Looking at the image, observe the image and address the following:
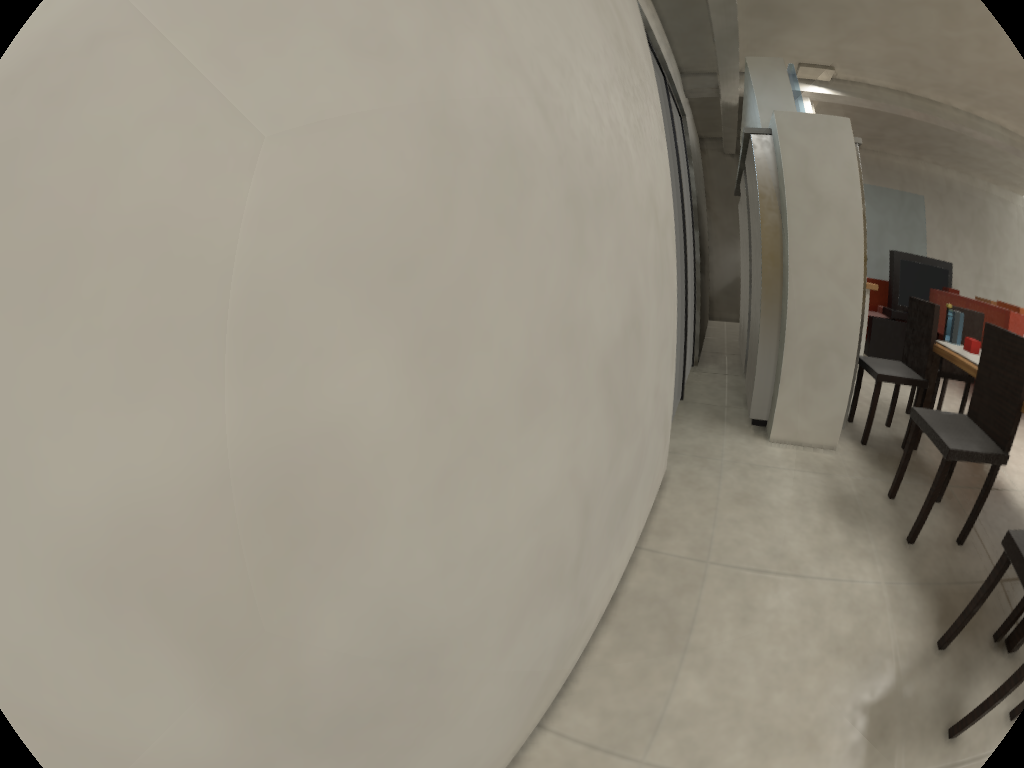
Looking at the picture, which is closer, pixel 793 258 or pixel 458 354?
pixel 458 354

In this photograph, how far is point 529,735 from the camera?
633 millimetres

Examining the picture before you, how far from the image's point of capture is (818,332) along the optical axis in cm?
150.6

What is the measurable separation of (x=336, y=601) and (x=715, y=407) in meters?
2.73

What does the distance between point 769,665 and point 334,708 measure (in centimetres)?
117.4

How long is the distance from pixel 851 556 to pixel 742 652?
0.70m

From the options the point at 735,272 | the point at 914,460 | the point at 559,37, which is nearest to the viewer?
the point at 559,37

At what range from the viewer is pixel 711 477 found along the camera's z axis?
164.0cm

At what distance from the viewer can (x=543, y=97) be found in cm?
37.4

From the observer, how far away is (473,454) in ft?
1.10

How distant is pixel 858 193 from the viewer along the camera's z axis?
1.11 meters

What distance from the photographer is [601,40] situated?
0.56 meters

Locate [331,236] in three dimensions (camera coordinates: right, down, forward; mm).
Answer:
(-109, -89, 189)

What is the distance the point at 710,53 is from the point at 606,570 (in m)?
4.15

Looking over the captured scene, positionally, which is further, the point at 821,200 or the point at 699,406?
the point at 699,406

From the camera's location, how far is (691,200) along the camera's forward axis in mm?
2790

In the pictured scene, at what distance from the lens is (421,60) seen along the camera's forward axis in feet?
0.69

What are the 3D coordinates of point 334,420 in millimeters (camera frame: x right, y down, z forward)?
(-110, 23, 208)

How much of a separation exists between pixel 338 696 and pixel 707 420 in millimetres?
2508

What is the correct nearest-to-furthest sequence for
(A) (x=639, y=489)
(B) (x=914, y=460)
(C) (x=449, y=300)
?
(C) (x=449, y=300)
(A) (x=639, y=489)
(B) (x=914, y=460)

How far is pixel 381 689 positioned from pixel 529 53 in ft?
2.40

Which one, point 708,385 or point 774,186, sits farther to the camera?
point 708,385

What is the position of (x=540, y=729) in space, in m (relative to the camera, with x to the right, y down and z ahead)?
(0.075, 0.905, 0.652)
